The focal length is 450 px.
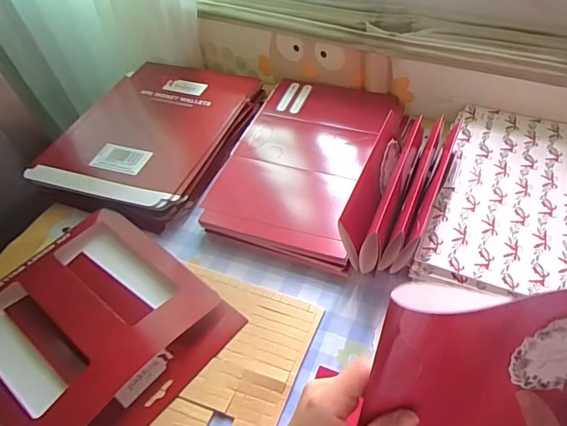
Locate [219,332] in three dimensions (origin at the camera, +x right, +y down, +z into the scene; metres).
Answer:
(-0.059, 0.115, 0.453)

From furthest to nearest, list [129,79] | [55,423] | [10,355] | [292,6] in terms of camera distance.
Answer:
[129,79]
[292,6]
[10,355]
[55,423]

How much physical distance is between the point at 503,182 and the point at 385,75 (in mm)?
228

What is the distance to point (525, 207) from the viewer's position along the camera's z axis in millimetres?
452

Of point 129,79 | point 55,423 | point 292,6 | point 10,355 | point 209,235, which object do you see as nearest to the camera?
point 55,423

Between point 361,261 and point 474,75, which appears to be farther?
point 474,75

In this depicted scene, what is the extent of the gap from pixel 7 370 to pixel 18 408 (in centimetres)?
4.0

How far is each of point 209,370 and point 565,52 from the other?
1.757ft

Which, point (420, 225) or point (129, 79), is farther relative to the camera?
point (129, 79)

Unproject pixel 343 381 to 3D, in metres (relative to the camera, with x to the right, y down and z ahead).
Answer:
(0.040, 0.109, 0.293)

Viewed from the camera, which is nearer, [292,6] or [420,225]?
[420,225]

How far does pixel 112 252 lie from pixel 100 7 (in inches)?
16.11

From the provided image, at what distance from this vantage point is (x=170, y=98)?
656mm

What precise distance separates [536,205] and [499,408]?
242 millimetres

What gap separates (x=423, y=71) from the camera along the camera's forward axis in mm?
577

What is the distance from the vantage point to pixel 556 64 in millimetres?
489

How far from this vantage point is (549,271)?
40.3 cm

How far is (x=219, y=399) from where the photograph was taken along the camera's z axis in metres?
0.414

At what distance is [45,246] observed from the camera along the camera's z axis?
53.3 centimetres

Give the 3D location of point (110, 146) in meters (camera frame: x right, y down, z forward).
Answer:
(-0.213, -0.084, 0.600)

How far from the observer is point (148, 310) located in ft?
1.535

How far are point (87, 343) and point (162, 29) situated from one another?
0.472 meters

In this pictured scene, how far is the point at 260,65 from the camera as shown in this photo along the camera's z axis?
69.2 cm
